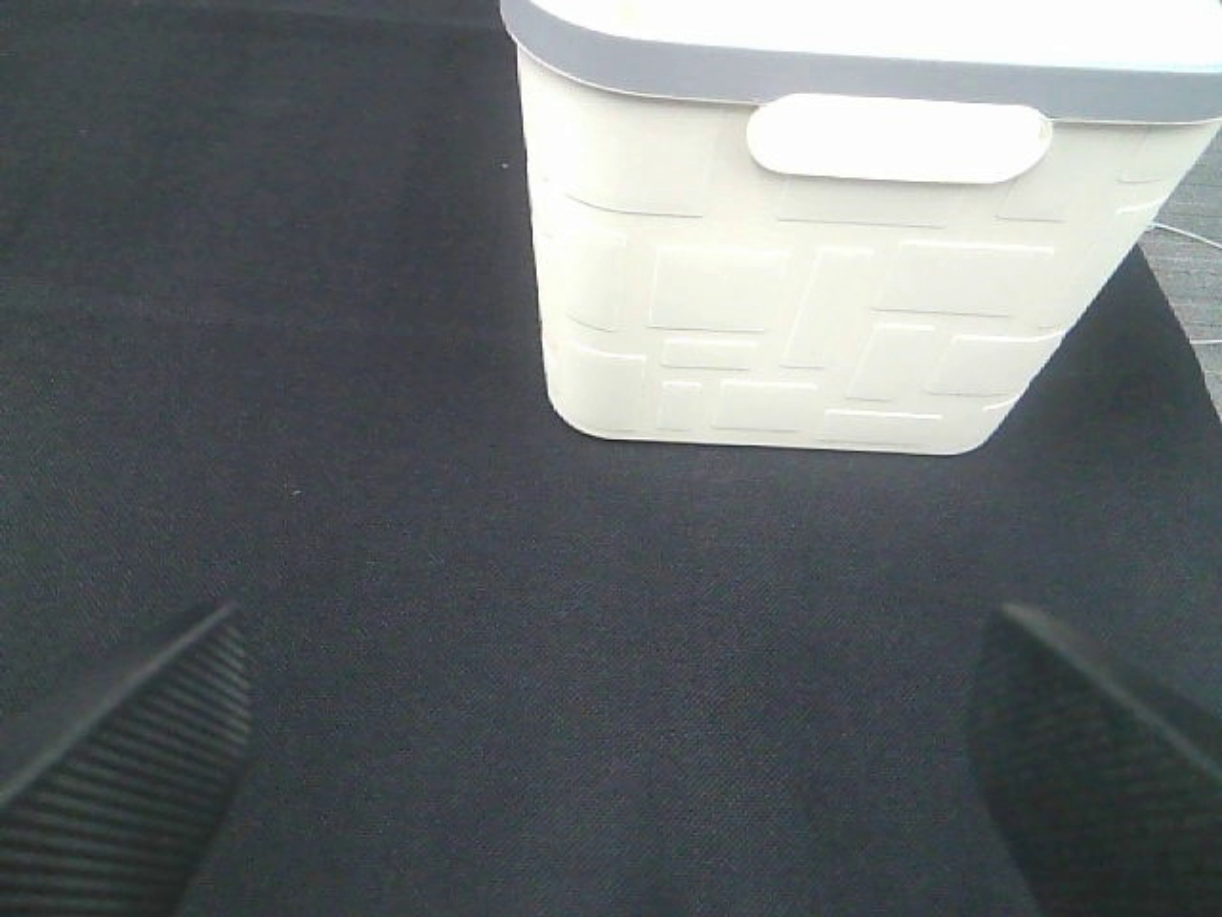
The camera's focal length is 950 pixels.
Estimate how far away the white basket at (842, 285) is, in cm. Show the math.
Real span ~ 20.4 cm
Opposite edges: (533, 227), (1146, 227)
Span in pixels = 1146 - 533 = 613 px
Depth = focal length * real span / span in pixels = 950 * 20.4 / 613 = 31.6 cm
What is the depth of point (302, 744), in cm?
33.0
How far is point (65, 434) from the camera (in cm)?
40.4
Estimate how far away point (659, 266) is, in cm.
33.4
